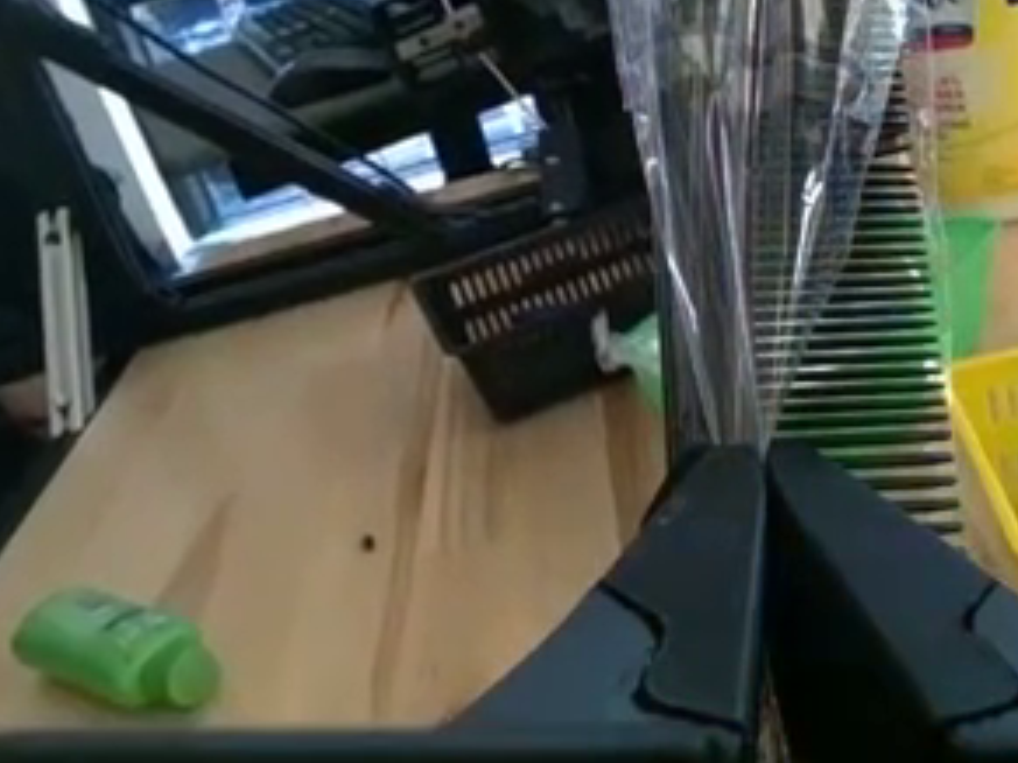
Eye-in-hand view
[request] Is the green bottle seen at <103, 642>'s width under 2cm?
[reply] Nope
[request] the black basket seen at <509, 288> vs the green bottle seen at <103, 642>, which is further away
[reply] The black basket.
